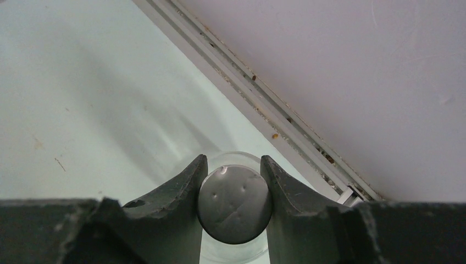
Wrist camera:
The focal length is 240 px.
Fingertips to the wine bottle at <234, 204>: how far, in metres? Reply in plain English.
Right now, the wine bottle at <234, 204> is 0.049 m from the gripper tips.
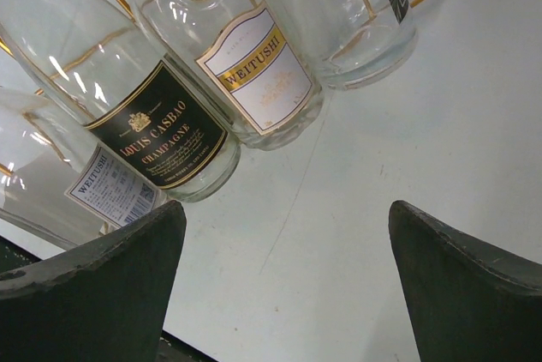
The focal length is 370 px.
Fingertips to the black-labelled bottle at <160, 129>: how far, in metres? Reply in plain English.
Right now, the black-labelled bottle at <160, 129> is 0.157 m from the gripper tips.
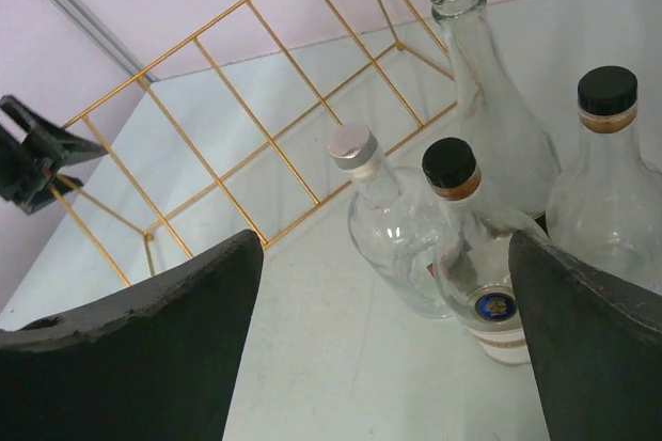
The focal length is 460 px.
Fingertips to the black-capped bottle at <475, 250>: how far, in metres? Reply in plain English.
Right now, the black-capped bottle at <475, 250> is 0.154 m from the gripper tips.
